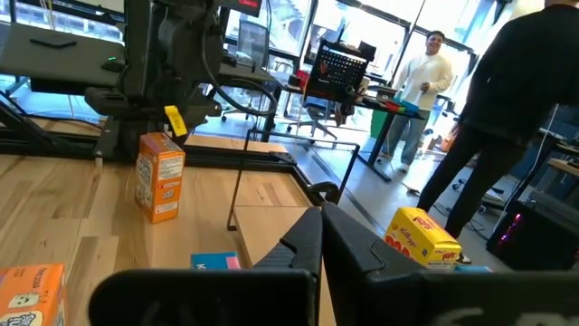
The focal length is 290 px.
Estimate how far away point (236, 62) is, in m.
1.15
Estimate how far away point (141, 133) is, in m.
0.57
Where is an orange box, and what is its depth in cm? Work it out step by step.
Position in the image: (161, 155)
Endpoints: (153, 223), (164, 133)
Size in pixels = √((164 − 153)² + (223 − 133)²) = 91 px
Physical size ≈ 14.2 cm
Depth = focal length × physical size / size in pixels = 290 × 14.2 / 91 = 45.3 cm
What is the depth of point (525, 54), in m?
1.54
